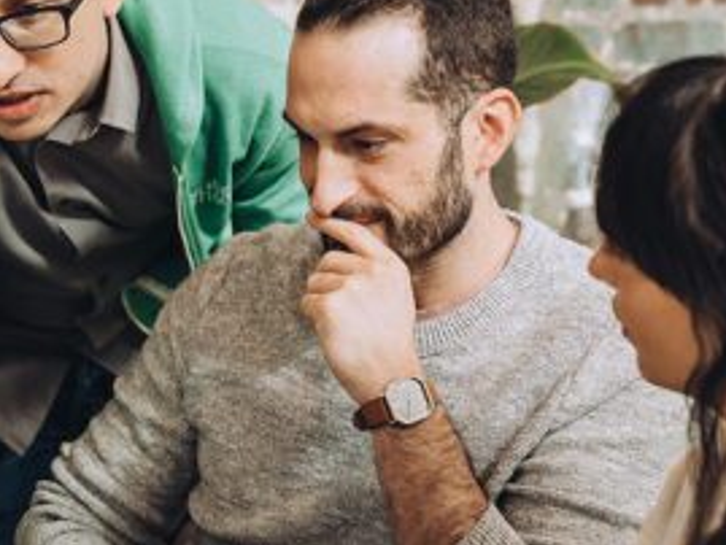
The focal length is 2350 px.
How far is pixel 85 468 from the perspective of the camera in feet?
7.41

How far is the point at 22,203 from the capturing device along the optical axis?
8.09 ft

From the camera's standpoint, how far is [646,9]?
3504 mm

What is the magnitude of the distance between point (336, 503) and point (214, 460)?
0.14 m

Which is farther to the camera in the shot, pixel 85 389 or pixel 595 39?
pixel 595 39

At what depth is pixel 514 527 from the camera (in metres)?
2.00

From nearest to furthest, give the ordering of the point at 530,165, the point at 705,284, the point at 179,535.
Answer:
the point at 705,284
the point at 179,535
the point at 530,165

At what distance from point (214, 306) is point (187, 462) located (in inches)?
6.2

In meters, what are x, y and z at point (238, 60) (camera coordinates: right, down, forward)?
(-0.13, -0.22, 2.46)

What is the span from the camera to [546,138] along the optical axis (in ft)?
11.3

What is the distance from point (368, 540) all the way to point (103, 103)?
23.2 inches

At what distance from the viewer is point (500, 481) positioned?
2012mm

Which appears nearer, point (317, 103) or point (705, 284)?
point (705, 284)

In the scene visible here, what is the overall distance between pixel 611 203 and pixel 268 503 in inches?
30.8

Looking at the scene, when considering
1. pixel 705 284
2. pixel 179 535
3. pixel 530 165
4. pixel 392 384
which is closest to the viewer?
pixel 705 284

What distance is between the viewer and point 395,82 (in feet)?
6.70

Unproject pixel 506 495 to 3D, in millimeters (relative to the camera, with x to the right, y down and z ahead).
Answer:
(123, 191, 2011)

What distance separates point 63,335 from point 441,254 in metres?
0.71

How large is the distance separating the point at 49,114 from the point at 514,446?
2.07 feet

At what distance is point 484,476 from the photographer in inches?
79.6

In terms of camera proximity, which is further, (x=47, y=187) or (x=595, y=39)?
(x=595, y=39)

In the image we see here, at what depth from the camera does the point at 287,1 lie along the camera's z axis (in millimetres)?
3464

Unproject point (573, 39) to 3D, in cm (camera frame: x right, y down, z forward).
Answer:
(26, -29, 291)
